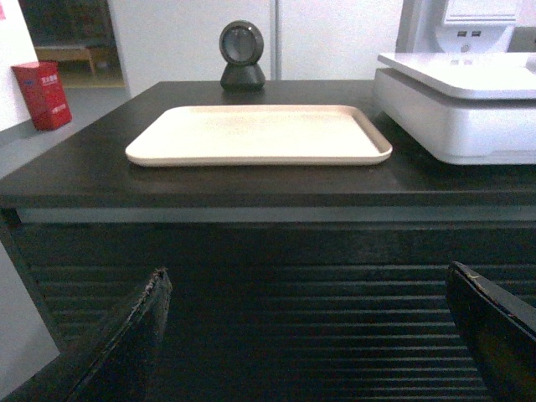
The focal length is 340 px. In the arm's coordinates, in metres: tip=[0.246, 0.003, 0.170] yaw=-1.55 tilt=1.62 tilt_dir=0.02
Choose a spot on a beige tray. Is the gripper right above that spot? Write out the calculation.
Beige tray: pixel (260, 135)
Where the gripper would land: below the image
Error right in the image: about -0.026 m
Error up in the image: about 0.379 m
Image right, in the arm's axes = (cos(yaw), sin(yaw)) = (cos(-1.55), sin(-1.55)) = (0.021, -1.000)
Image up, in the arm's axes = (-sin(yaw), cos(yaw)) = (1.000, 0.021)
Move = error right * image right + error up * image up = -0.026 * (0.021, -1.000) + 0.379 * (1.000, 0.021) = (0.378, 0.034) m
Goal = tip + move = (0.246, 0.003) + (0.378, 0.034) = (0.624, 0.037) m
Length of the move = sqrt(0.378^2 + 0.034^2) = 0.380 m
Lined up (within 0.02 m)? 0.380 >= 0.02, so no
